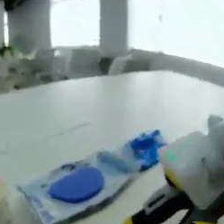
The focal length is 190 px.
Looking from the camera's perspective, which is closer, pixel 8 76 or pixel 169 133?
pixel 169 133

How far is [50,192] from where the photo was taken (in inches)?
11.89

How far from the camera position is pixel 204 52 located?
7.002 ft

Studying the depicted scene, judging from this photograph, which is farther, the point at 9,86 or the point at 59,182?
the point at 9,86

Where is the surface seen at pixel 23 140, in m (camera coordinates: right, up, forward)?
(-0.239, -0.074, 0.476)

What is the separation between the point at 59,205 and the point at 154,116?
512mm

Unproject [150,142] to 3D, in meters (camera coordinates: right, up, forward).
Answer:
(0.100, -0.075, 0.477)

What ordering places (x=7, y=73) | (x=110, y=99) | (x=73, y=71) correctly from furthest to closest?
(x=7, y=73) → (x=73, y=71) → (x=110, y=99)

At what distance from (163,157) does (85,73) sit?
2514 millimetres

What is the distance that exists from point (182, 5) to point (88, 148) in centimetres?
249.2

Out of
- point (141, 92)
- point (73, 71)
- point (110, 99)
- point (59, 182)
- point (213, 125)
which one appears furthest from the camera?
point (73, 71)

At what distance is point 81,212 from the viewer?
277 mm

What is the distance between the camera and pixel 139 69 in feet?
9.317

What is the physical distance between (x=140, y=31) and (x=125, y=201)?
281.0 centimetres

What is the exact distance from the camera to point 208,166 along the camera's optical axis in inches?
5.67

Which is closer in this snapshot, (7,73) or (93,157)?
(93,157)

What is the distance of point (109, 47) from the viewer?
3.149 metres

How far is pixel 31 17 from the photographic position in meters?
4.725

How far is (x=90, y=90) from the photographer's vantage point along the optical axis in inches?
39.40

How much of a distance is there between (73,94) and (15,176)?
0.620 m

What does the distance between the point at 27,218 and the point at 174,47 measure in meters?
2.616

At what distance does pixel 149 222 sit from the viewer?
0.208m

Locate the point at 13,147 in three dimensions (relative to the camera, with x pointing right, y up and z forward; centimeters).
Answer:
(-25.3, -8.6, 44.2)
